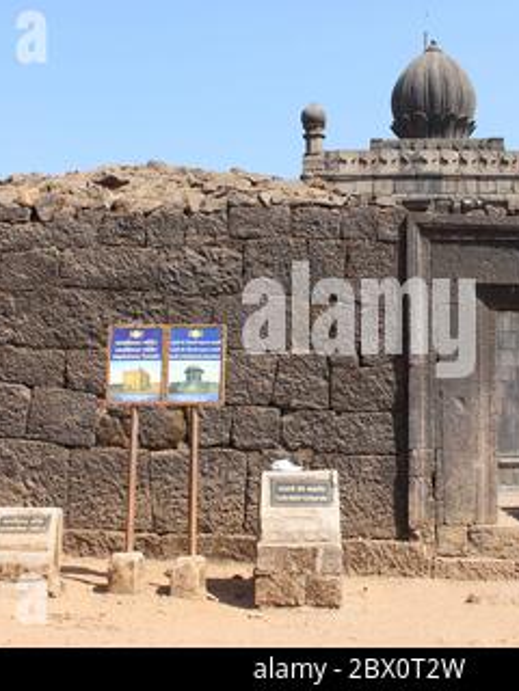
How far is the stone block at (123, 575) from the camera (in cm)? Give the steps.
Endpoints: (126, 551), (126, 594)
Real size ≈ 29.3 cm
Size in pixels = 594 - 551 = 43 px
Focal length ≈ 1010 px
Depth = focal length × real size / size in pixels = 1010 × 29.3 / 43 = 688.2 cm
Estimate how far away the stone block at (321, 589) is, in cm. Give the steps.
Endpoints: (305, 592), (342, 592)
Real size ≈ 24.5 cm
Size in pixels = 342 - 305 = 37 px
Depth = focal length × real size / size in pixels = 1010 × 24.5 / 37 = 668.8 cm
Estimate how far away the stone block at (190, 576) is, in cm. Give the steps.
Endpoints: (188, 555), (188, 598)
Real size ≈ 29.1 cm
Size in pixels = 598 - 555 = 43 px
Depth = focal length × real size / size in pixels = 1010 × 29.1 / 43 = 683.5 cm
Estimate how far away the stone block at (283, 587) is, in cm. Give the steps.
Endpoints: (253, 589), (305, 589)
Real size ≈ 34.1 cm
Size in pixels = 305 - 253 = 52 px
Depth = focal length × real size / size in pixels = 1010 × 34.1 / 52 = 662.3 cm
